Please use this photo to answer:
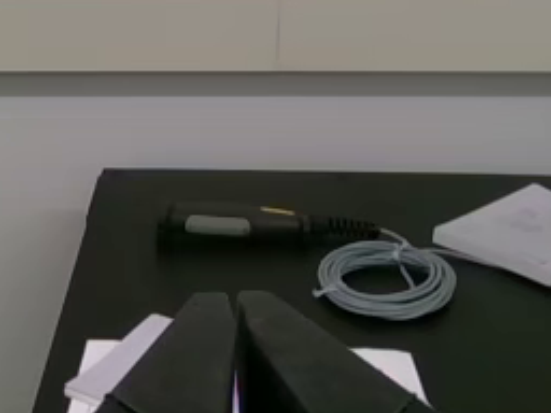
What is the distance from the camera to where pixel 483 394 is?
0.739m

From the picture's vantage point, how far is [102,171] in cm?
115.8

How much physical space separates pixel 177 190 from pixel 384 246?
0.300 meters

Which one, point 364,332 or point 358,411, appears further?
point 364,332

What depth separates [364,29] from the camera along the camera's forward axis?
3.582 feet

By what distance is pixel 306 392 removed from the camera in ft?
0.253

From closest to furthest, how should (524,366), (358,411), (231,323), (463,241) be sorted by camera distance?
(358,411)
(231,323)
(524,366)
(463,241)

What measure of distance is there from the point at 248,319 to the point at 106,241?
0.894m

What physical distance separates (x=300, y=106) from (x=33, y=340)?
536mm

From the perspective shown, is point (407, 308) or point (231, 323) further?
point (407, 308)

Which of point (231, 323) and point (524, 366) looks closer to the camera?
point (231, 323)

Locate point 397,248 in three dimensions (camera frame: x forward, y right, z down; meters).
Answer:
(0.970, 0.132, 0.046)

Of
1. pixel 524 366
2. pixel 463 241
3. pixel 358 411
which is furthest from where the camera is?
pixel 463 241

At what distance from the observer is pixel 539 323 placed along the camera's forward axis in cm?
85.8

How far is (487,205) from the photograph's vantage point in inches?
44.85

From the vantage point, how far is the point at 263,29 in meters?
1.074

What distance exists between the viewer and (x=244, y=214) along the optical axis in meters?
1.029

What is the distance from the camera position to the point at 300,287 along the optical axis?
0.899 meters

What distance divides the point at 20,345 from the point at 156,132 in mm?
403

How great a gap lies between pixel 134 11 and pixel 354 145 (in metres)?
0.355

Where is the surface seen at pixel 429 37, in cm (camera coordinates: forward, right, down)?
(111.0, 19.3, -21.7)

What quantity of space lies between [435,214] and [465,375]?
1.182 feet

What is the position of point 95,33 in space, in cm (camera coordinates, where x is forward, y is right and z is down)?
(104.7, -22.9, -22.1)
